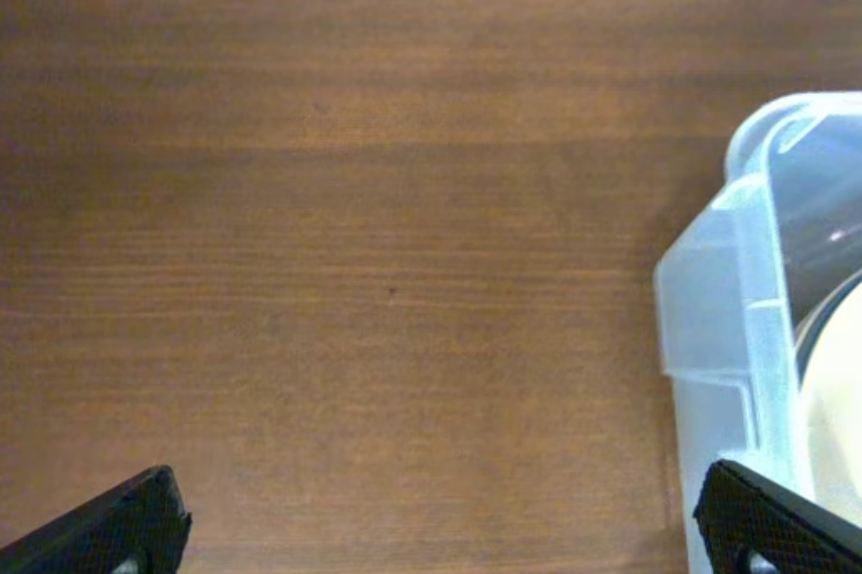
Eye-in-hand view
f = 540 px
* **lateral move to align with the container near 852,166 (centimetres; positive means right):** +17.0
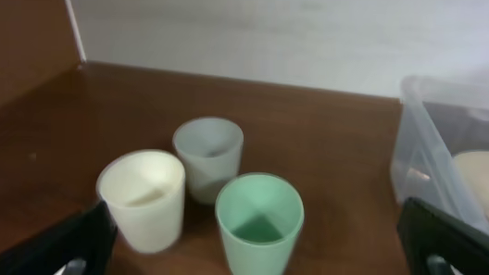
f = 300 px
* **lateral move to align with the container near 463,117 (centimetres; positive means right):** +26.3
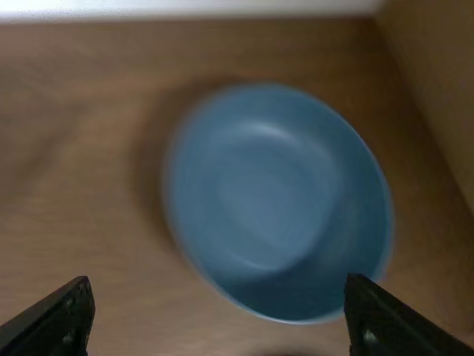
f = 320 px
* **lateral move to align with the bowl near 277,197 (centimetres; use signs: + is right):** +6.4
